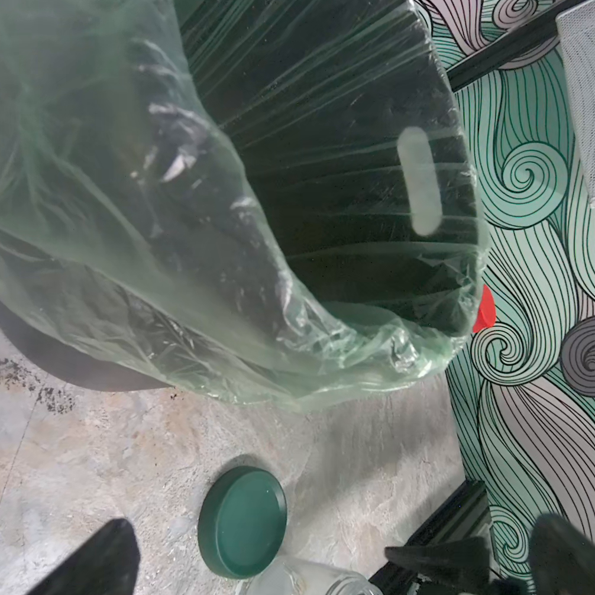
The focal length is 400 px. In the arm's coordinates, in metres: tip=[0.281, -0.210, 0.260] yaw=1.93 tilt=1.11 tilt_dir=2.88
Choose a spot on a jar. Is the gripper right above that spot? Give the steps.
Jar: at (299, 590)
Going straight down, the gripper lands at: (31, 487)
Error right in the image: about 0.218 m
Error up in the image: about -0.090 m
Image right, in the arm's axes = (cos(yaw), sin(yaw)) = (cos(1.93), sin(1.93)) = (-0.352, 0.936)
Image up, in the arm's axes = (-sin(yaw), cos(yaw)) = (-0.936, -0.352)
Move = error right * image right + error up * image up = 0.218 * (-0.352, 0.936) + (-0.090) * (-0.936, -0.352) = (0.008, 0.236) m
Goal = tip + move = (0.281, -0.210) + (0.008, 0.236) = (0.289, 0.026) m
Length of the move = sqrt(0.008^2 + 0.236^2) = 0.236 m
Lined up (within 0.02 m)? 0.236 >= 0.02, so no
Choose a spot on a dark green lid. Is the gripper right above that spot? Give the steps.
Dark green lid: at (243, 504)
Going straight down, the gripper lands at: (31, 487)
Error right in the image: about 0.154 m
Error up in the image: about -0.020 m
Image right, in the arm's axes = (cos(yaw), sin(yaw)) = (cos(1.93), sin(1.93)) = (-0.352, 0.936)
Image up, in the arm's axes = (-sin(yaw), cos(yaw)) = (-0.936, -0.352)
Move = error right * image right + error up * image up = 0.154 * (-0.352, 0.936) + (-0.020) * (-0.936, -0.352) = (-0.035, 0.151) m
Goal = tip + move = (0.281, -0.210) + (-0.035, 0.151) = (0.246, -0.059) m
Length of the move = sqrt((-0.035)^2 + 0.151^2) = 0.155 m
Lined up (within 0.02 m)? 0.155 >= 0.02, so no
